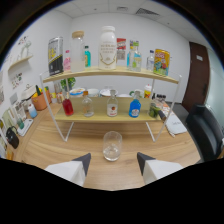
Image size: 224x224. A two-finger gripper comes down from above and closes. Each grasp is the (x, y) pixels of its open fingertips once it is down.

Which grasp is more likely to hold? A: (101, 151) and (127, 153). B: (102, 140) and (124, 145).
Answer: B

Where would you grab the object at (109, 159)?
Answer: [[100, 143], [124, 144]]

